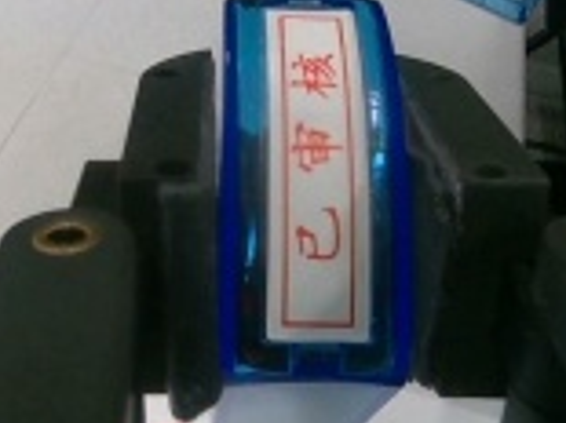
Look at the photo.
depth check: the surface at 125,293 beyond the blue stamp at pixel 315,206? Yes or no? no
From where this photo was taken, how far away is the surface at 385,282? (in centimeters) I'd estimate 9 cm.
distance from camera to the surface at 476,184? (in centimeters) Roughly 8 cm from the viewpoint.
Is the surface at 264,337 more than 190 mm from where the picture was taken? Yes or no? no
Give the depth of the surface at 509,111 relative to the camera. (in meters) It's 0.36 m away.
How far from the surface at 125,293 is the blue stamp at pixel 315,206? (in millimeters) 30 mm
